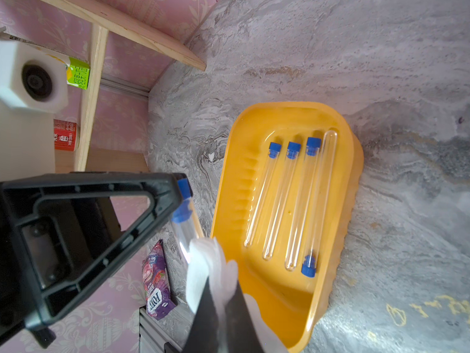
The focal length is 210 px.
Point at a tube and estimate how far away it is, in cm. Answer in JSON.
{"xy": [293, 149], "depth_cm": 26.9}
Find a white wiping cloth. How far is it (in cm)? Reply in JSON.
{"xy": [209, 266], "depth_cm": 8.5}
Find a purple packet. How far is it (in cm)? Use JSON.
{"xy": [160, 305], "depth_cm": 52.5}
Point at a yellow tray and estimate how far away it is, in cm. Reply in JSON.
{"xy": [291, 297], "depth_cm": 26.8}
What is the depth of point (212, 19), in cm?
47.3
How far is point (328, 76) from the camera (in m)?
0.256
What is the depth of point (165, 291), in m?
0.518
